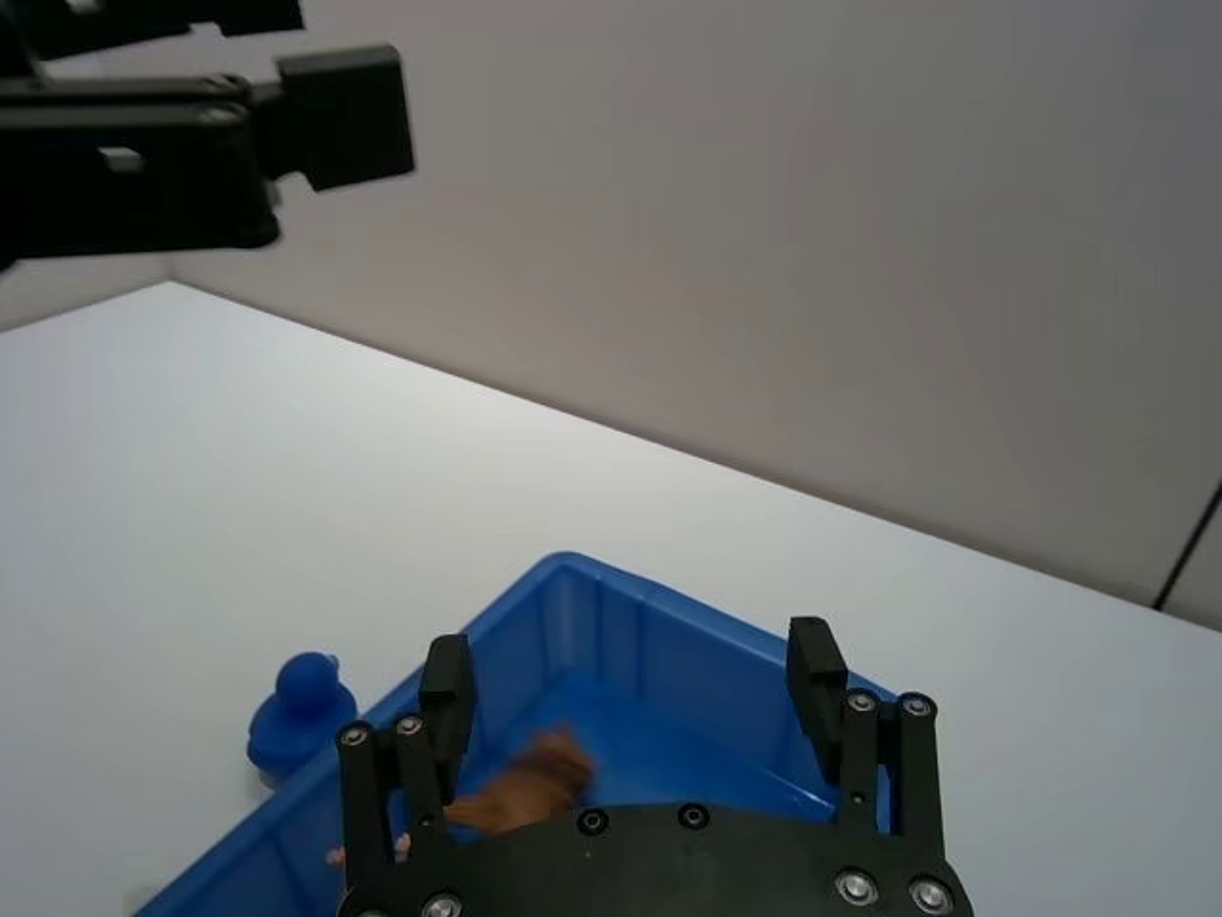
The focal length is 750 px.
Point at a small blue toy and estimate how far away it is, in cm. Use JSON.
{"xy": [294, 725], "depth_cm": 33.2}
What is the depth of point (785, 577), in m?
0.44
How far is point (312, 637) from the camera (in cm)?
40.9
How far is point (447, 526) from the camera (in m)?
0.48
